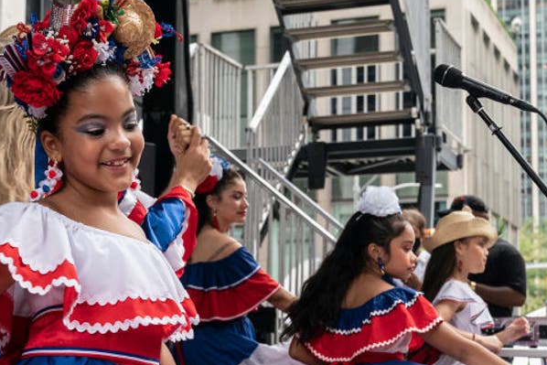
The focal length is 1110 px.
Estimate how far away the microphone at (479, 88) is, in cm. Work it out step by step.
Opposite edges: (432, 74), (537, 109)
Real size across the line of sight: about 37.8 cm
Size in pixels = sqrt((537 - 432)^2 + (109 - 74)^2) = 111 px
Depth = focal length * real size / size in pixels = 1110 * 37.8 / 111 = 378.0 cm
